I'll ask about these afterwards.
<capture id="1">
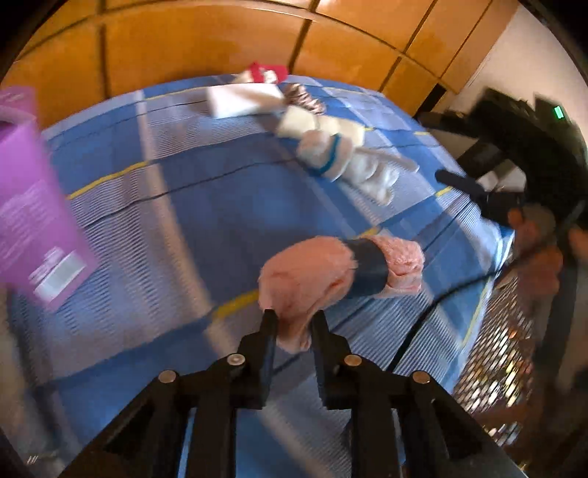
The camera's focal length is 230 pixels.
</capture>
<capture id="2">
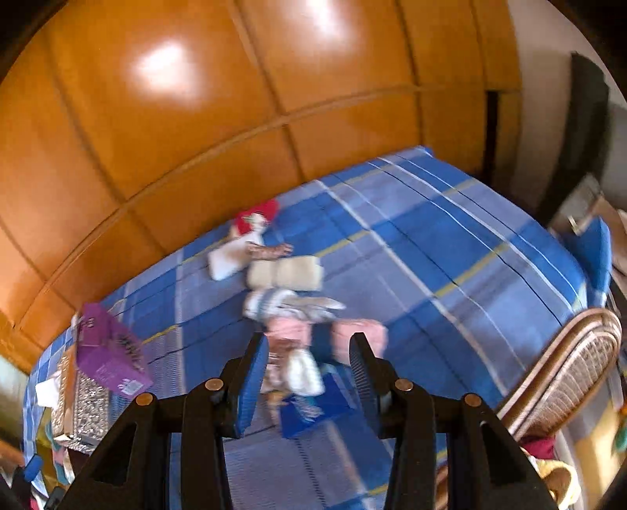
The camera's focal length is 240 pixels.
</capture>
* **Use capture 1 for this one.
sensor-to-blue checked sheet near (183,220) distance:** 16 cm
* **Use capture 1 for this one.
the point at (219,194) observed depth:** 18 cm
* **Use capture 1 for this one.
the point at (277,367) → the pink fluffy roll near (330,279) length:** 7 cm
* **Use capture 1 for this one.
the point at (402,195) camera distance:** 27 cm
